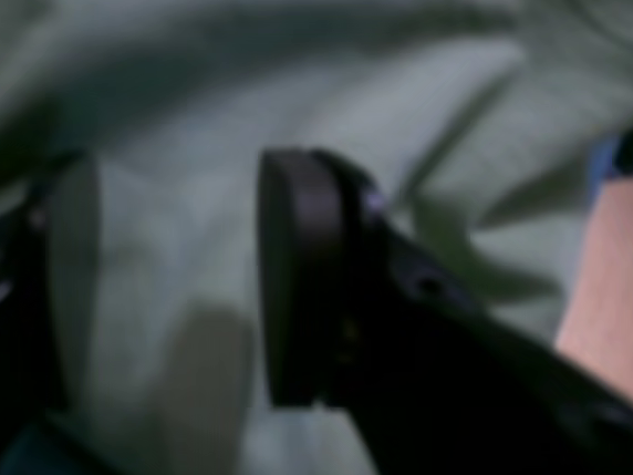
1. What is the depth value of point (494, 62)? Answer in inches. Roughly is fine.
8 in
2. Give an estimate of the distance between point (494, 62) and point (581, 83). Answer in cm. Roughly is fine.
3 cm
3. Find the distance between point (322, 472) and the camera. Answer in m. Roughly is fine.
0.15 m
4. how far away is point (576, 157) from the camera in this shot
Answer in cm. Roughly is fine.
20 cm
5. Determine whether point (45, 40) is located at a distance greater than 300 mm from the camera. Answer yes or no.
no
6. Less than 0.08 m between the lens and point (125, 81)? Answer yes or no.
no
